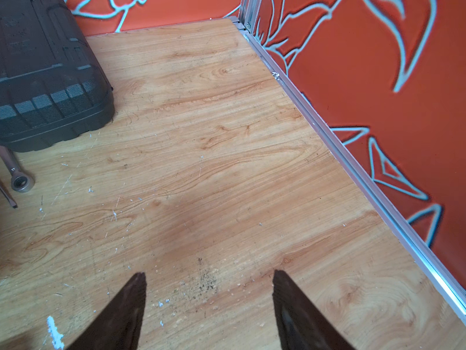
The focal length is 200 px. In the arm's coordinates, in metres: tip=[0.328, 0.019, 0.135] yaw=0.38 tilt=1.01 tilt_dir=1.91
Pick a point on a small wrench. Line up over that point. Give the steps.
Small wrench: at (21, 180)
Going straight down, the gripper lands at: (204, 290)
Offset right in the image ≈ -0.214 m
Offset up in the image ≈ 0.101 m
Image right, in the arm's axes = (cos(yaw), sin(yaw)) = (cos(0.38), sin(0.38)) = (0.929, 0.371)
Image up, in the arm's axes = (-sin(yaw), cos(yaw)) = (-0.371, 0.929)
Move = offset right × image right + offset up × image up = -0.214 × (0.929, 0.371) + 0.101 × (-0.371, 0.929) = (-0.236, 0.014) m
Target = tip + move = (0.328, 0.019) + (-0.236, 0.014) = (0.092, 0.033) m
Length of the move = √((-0.236)² + 0.014²) = 0.236 m
Lined up before the move (within 0.02 m)? 0.236 ≥ 0.02, so no
